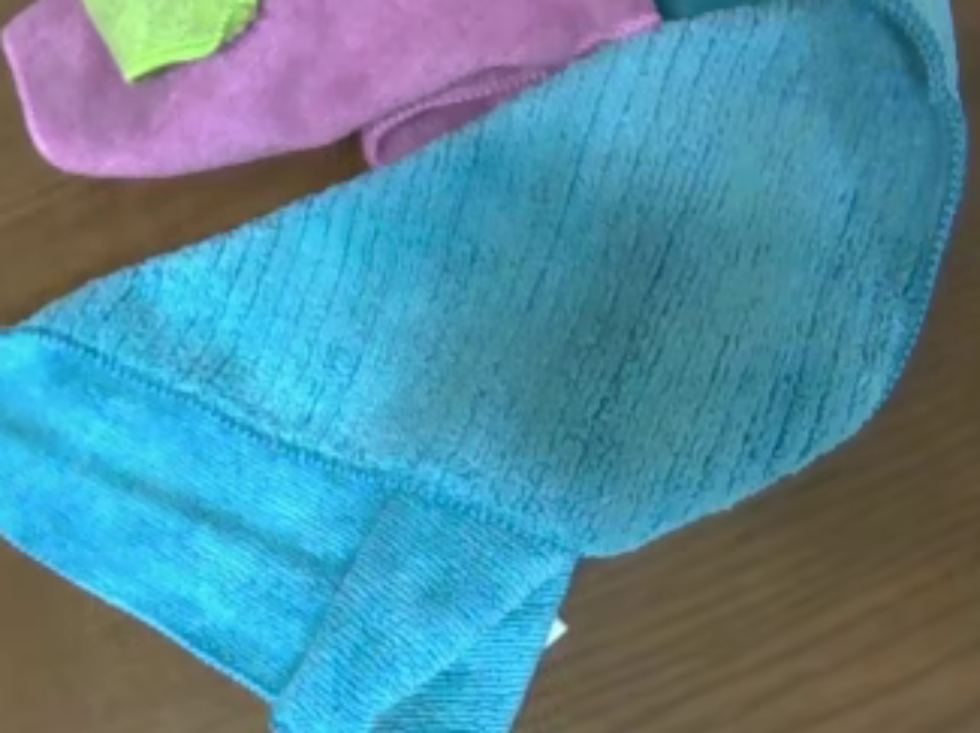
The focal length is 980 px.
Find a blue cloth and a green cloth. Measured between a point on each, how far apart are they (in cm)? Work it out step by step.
Blue cloth: at (318, 438), depth ≈ 27.2 cm
Green cloth: at (182, 22), depth ≈ 26.5 cm
Offset across the image ≈ 11.9 cm
Depth offset = 27.2 - 26.5 = 0.7 cm
Straight-line distance = √(offset across the image² + depth offset²) = √(11.9² + 0.7²) = 11.9 cm
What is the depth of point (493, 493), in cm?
24.3
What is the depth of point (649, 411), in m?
0.24
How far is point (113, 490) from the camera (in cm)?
28.5
